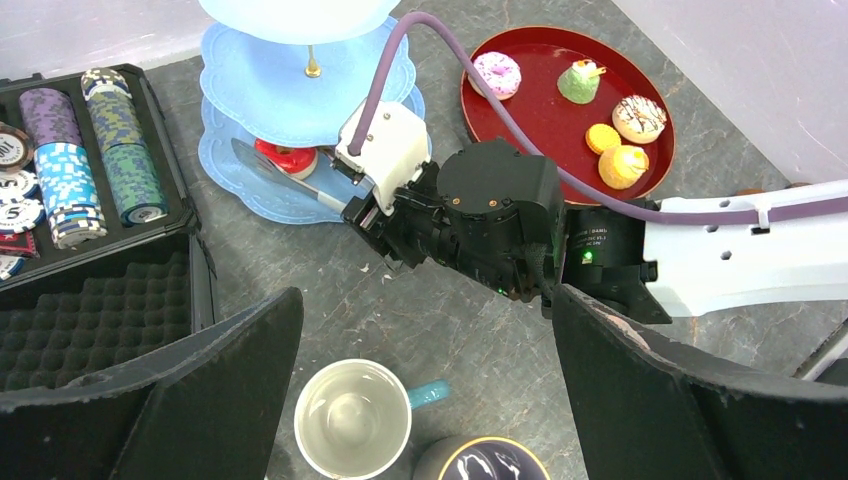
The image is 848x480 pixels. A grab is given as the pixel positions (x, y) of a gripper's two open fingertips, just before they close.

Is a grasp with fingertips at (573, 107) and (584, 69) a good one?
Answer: Yes

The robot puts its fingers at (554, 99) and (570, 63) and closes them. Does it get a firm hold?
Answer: No

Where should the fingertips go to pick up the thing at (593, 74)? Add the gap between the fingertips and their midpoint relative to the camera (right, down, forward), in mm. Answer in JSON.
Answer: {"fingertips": [[555, 74], [599, 95]], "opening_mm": 70, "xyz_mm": [208, -222, 612]}

